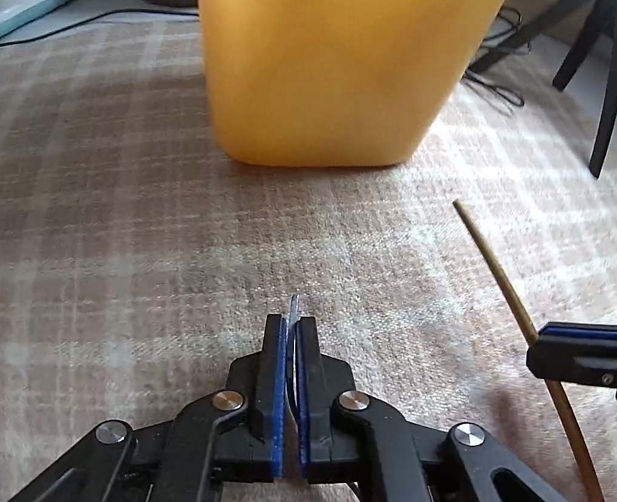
How far does the camera sit from the point at (244, 288)? Answer: 15.3 cm.
From where the camera sits, does the point at (63, 479) lie nearer than the yellow bin @ (334, 44)? True or false? Answer: True.
depth of the point at (488, 401) Answer: 14.5 cm.
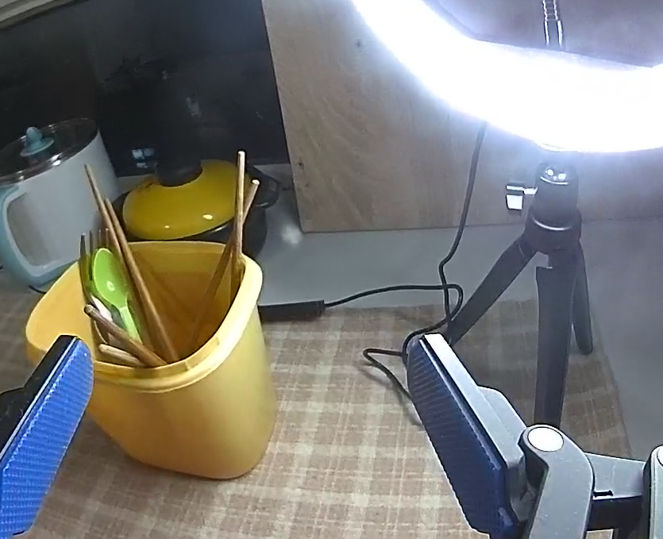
How far does the camera sit from the green spoon @ (105, 275)? Answer: 32.1 cm.
From where the camera sits, does the point at (354, 246) lie nearer than the yellow plastic holder @ (192, 398)? True or false? Answer: False.
depth of the tripod @ (553, 279) Answer: 24.9 cm.
